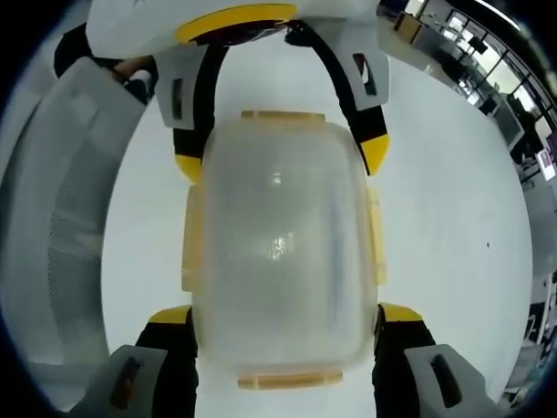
Prompt: Could you estimate how far the container @ (279, 242) is from the camera?
Response: About 4.4 inches.

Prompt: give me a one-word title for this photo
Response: grasping

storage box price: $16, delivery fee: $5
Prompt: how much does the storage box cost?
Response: the storage box costs $16.

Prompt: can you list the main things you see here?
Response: a clear plastic container with clip tabs, grey and black gripper fingers with yellow tips, a white table, and an office in the background.

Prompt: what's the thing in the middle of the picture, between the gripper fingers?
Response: a plastic food container

